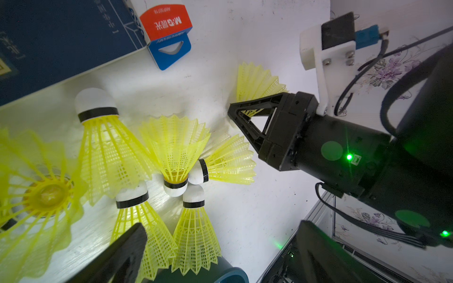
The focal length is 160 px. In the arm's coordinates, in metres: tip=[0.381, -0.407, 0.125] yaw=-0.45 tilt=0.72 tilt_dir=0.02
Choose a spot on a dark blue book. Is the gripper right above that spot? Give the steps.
Dark blue book: at (48, 36)
Spot straight below the gripper: (172, 181)
Error right in the image ≈ -0.075 m
Error up in the image ≈ 0.114 m
Image right, in the arm's axes = (cos(yaw), sin(yaw)) = (cos(-0.45), sin(-0.45)) = (0.900, -0.435)
Image up, in the arm's axes = (-sin(yaw), cos(yaw)) = (0.435, 0.900)
Move = error right × image right + error up × image up = -0.075 × (0.900, -0.435) + 0.114 × (0.435, 0.900) = (-0.018, 0.135) m
New position = tip + move = (0.381, -0.407) + (-0.018, 0.135) = (0.363, -0.272) m
Distance to move = √((-0.018)² + 0.135²) = 0.136 m
Lined up (within 0.02 m)? 0.136 ≥ 0.02, so no
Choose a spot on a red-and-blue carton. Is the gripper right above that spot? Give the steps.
Red-and-blue carton: at (167, 29)
Spot straight below the gripper: (172, 181)
Error right in the image ≈ 0.004 m
Error up in the image ≈ 0.135 m
Image right, in the arm's axes = (cos(yaw), sin(yaw)) = (cos(-0.45), sin(-0.45)) = (0.900, -0.435)
Image up, in the arm's axes = (-sin(yaw), cos(yaw)) = (0.435, 0.900)
Move = error right × image right + error up × image up = 0.004 × (0.900, -0.435) + 0.135 × (0.435, 0.900) = (0.062, 0.120) m
New position = tip + move = (0.381, -0.407) + (0.062, 0.120) = (0.443, -0.287) m
Distance to move = √(0.062² + 0.120²) = 0.135 m
Lined up (within 0.02 m)? 0.135 ≥ 0.02, so no
